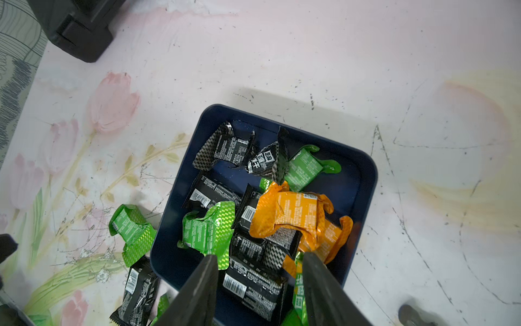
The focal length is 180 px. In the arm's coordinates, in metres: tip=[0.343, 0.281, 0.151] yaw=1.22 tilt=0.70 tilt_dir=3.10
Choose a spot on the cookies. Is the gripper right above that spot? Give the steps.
Cookies: at (293, 214)
Going straight down, the gripper lands at: (283, 231)
Error right in the picture ≈ 0.012 m
Error up in the picture ≈ 0.017 m
Picture right, in the arm's axes = (cos(yaw), sin(yaw)) = (cos(1.22), sin(1.22)) = (0.344, 0.939)
Picture up, in the arm's axes = (-sin(yaw), cos(yaw)) = (-0.939, 0.344)
Move = error right × picture right + error up × picture up = 0.012 × (0.344, 0.939) + 0.017 × (-0.939, 0.344) = (-0.012, 0.017) m
New position = tip + move = (0.343, 0.281) + (-0.012, 0.017) = (0.331, 0.298) m
Length of the move = √((-0.012)² + 0.017²) = 0.021 m
Lined up (within 0.02 m)? 0.021 ≥ 0.02, so no
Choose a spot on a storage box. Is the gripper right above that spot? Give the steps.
Storage box: at (349, 183)
Going straight down, the gripper lands at: (283, 231)
Error right in the picture ≈ 0.073 m
Error up in the picture ≈ 0.048 m
Picture right, in the arm's axes = (cos(yaw), sin(yaw)) = (cos(1.22), sin(1.22)) = (0.344, 0.939)
Picture up, in the arm's axes = (-sin(yaw), cos(yaw)) = (-0.939, 0.344)
Move = error right × picture right + error up × picture up = 0.073 × (0.344, 0.939) + 0.048 × (-0.939, 0.344) = (-0.020, 0.085) m
New position = tip + move = (0.343, 0.281) + (-0.020, 0.085) = (0.323, 0.366) m
Length of the move = √((-0.020)² + 0.085²) = 0.087 m
Lined up (within 0.02 m)? 0.087 ≥ 0.02, so no
